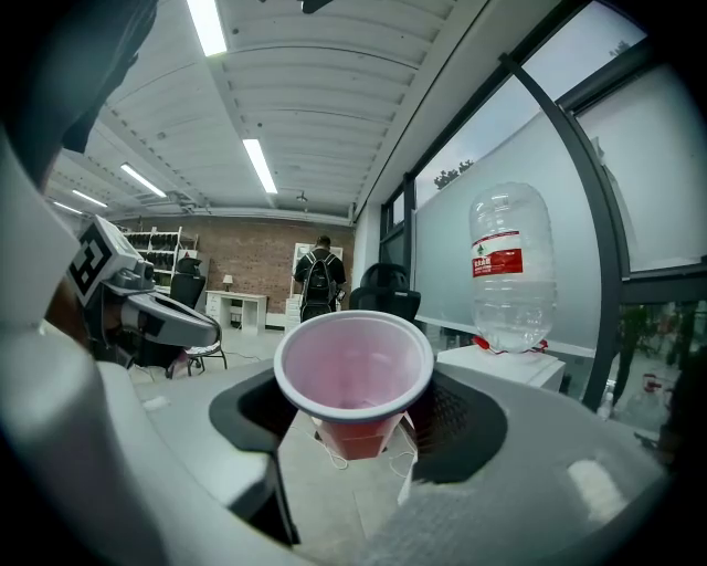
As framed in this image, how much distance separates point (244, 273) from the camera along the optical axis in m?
3.17

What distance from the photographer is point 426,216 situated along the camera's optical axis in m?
1.59

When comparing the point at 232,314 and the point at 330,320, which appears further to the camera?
the point at 232,314

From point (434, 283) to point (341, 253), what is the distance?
236.5 cm

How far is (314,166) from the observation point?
221.5 centimetres

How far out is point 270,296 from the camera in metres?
3.27

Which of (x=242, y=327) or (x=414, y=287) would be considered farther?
(x=242, y=327)

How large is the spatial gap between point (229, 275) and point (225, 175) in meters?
1.97

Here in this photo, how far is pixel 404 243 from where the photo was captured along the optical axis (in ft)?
6.04

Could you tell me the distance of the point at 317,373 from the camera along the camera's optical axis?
0.304ft

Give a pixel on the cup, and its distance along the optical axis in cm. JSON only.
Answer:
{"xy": [354, 383], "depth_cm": 10.4}

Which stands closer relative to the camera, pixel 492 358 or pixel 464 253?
pixel 492 358

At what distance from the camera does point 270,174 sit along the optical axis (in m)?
1.94

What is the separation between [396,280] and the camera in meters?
0.87

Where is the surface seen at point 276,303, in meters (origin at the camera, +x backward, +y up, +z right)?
(-3.294, -0.520, -1.600)

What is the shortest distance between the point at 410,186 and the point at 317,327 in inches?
89.18

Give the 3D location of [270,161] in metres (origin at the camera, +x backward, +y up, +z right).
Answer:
(-2.056, 1.748, -1.246)

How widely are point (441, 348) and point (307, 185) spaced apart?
310.6 centimetres
